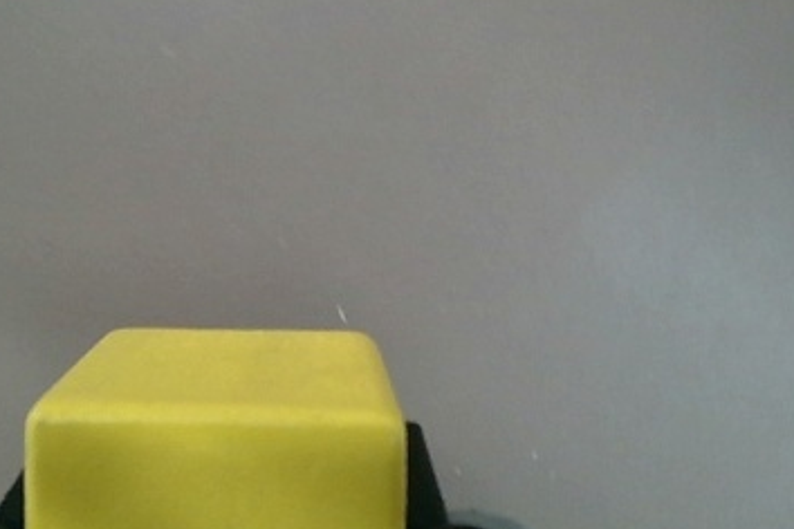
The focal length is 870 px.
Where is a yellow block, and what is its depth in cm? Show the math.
Pixel: (216, 469)
Endpoints: (28, 508), (402, 508)
Size in the image = 402 - 28 = 374 px
Actual size: about 4.8 cm
Depth = focal length * actual size / size in the image = 870 * 4.8 / 374 = 11.2 cm
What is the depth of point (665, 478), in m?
0.389
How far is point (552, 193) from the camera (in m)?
0.368
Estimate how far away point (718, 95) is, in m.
0.370
